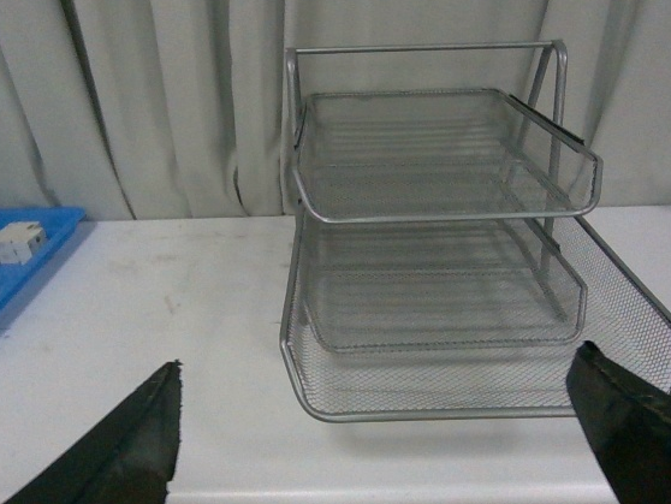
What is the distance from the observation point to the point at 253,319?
545mm

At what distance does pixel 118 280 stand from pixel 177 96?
10.14 inches

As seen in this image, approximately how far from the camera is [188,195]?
73.7 cm

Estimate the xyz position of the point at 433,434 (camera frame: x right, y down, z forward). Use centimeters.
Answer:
(8.2, 15.4, 40.3)

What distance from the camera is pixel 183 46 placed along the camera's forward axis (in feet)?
1.97

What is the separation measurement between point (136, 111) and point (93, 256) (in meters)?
0.22

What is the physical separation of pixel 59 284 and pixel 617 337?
0.63 meters

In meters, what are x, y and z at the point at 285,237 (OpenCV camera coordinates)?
(-0.074, -0.021, 0.703)

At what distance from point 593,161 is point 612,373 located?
1.299 feet

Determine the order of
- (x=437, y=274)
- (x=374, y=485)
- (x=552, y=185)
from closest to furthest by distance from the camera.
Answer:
1. (x=374, y=485)
2. (x=552, y=185)
3. (x=437, y=274)

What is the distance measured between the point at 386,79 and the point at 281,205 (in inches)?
9.51

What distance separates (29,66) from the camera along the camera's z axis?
0.62 metres

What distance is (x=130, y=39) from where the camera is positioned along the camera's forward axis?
0.61 m

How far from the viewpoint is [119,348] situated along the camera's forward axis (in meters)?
0.51

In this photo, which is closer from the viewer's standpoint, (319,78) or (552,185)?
(552,185)

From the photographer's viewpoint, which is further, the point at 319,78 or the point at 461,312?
the point at 319,78

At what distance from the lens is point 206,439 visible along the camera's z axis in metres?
0.40

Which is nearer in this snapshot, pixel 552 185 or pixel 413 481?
pixel 413 481

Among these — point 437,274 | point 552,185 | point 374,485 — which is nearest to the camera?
point 374,485

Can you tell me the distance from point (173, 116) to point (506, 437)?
56.1 cm

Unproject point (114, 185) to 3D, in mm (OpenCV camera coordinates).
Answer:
(-342, -103, 729)

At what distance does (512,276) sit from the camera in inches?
23.49

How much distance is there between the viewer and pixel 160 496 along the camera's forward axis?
85mm
